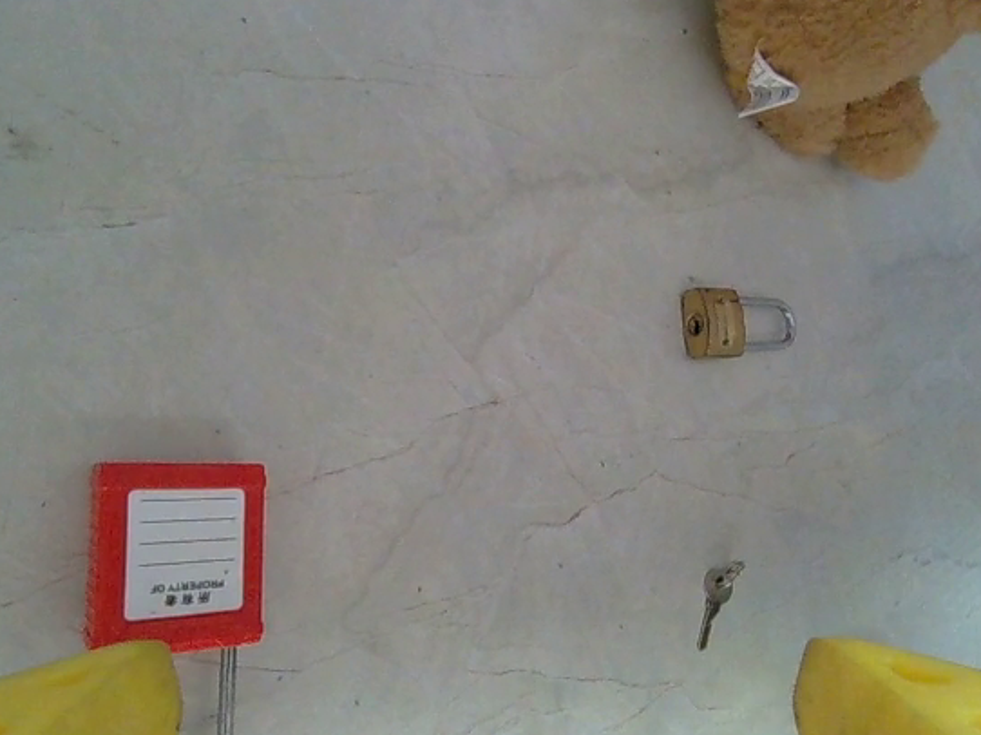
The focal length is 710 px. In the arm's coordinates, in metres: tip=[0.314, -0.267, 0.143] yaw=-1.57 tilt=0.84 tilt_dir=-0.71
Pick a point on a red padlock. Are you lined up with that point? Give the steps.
Red padlock: pixel (176, 553)
Going straight down, the gripper lands at: (240, 601)
Offset right in the image ≈ -0.016 m
Offset up in the image ≈ 0.013 m
Image right, in the arm's axes = (cos(yaw), sin(yaw)) = (cos(-1.57), sin(-1.57)) = (0.001, -1.000)
Image up, in the arm's axes = (-sin(yaw), cos(yaw)) = (1.000, 0.001)
Move = offset right × image right + offset up × image up = -0.016 × (0.001, -1.000) + 0.013 × (1.000, 0.001) = (0.013, 0.016) m
Target = tip + move = (0.314, -0.267) + (0.013, 0.016) = (0.327, -0.251) m
Distance to move = √(0.013² + 0.016²) = 0.021 m
Lined up (within 0.02 m)? 0.021 ≥ 0.02, so no
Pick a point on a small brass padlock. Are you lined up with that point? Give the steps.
Small brass padlock: pixel (735, 323)
Going straight down, the gripper lands at: (240, 601)
Offset right in the image ≈ 0.205 m
Offset up in the image ≈ 0.102 m
Image right, in the arm's axes = (cos(yaw), sin(yaw)) = (cos(-1.57), sin(-1.57)) = (0.001, -1.000)
Image up, in the arm's axes = (-sin(yaw), cos(yaw)) = (1.000, 0.001)
Move = offset right × image right + offset up × image up = 0.205 × (0.001, -1.000) + 0.102 × (1.000, 0.001) = (0.102, -0.205) m
Target = tip + move = (0.314, -0.267) + (0.102, -0.205) = (0.416, -0.472) m
Distance to move = √(0.102² + (-0.205)²) = 0.229 m
Lined up (within 0.02 m)? 0.229 ≥ 0.02, so no
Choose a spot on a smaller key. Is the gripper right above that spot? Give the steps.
Smaller key: pixel (717, 601)
Going straight down, the gripper lands at: (240, 601)
Offset right in the image ≈ 0.208 m
Offset up in the image ≈ -0.016 m
Image right, in the arm's axes = (cos(yaw), sin(yaw)) = (cos(-1.57), sin(-1.57)) = (0.001, -1.000)
Image up, in the arm's axes = (-sin(yaw), cos(yaw)) = (1.000, 0.001)
Move = offset right × image right + offset up × image up = 0.208 × (0.001, -1.000) + (-0.016) × (1.000, 0.001) = (-0.016, -0.208) m
Target = tip + move = (0.314, -0.267) + (-0.016, -0.208) = (0.298, -0.475) m
Distance to move = √((-0.016)² + (-0.208)²) = 0.209 m
Lined up (within 0.02 m)? 0.209 ≥ 0.02, so no
